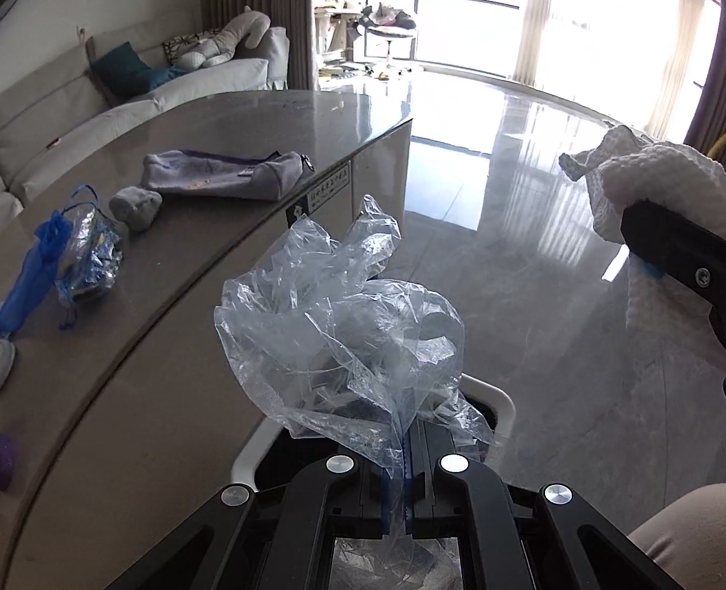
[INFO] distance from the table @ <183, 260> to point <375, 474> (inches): 9
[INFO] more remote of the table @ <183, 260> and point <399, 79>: point <399, 79>
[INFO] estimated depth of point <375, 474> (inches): 3
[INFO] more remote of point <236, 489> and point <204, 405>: point <204, 405>
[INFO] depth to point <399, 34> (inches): 100
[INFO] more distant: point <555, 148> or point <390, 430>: point <555, 148>
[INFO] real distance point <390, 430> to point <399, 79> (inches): 134
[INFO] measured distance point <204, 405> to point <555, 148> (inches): 84
